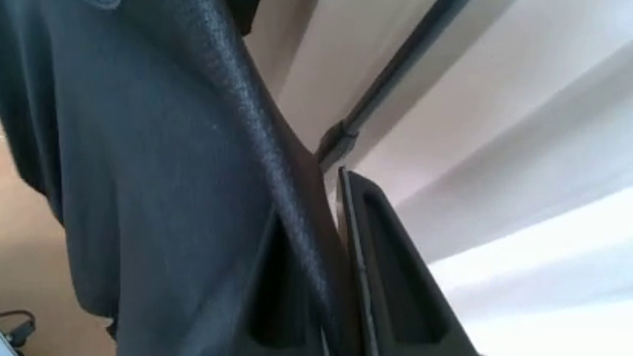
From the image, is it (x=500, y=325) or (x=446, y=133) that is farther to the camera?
(x=500, y=325)

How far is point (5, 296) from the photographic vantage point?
1033 millimetres

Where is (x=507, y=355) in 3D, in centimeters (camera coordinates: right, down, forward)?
(35.3, 33.1, 91.8)

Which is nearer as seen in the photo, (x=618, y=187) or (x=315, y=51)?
(x=618, y=187)

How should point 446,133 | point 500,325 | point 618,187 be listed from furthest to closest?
point 500,325 > point 446,133 > point 618,187

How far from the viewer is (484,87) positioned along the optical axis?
0.62 meters

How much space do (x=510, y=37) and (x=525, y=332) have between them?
52.8cm

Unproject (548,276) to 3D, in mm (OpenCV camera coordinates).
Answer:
(336, 145, 729)

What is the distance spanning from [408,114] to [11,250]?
92.8 cm

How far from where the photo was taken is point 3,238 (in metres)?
1.08

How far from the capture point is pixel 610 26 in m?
0.49

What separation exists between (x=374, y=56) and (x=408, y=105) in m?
0.08

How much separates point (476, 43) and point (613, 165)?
0.20 m

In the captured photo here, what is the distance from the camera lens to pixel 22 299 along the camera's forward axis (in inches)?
41.05

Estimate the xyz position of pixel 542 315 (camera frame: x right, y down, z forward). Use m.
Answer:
(0.357, 0.219, 0.790)

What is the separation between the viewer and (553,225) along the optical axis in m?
0.67

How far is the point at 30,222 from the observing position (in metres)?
1.11

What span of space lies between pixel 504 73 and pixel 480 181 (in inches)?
7.21

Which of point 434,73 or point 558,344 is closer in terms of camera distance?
point 434,73

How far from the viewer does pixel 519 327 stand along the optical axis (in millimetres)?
849

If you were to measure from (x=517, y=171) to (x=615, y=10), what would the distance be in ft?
0.78

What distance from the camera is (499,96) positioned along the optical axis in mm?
612

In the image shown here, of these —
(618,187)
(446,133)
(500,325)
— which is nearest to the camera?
(618,187)
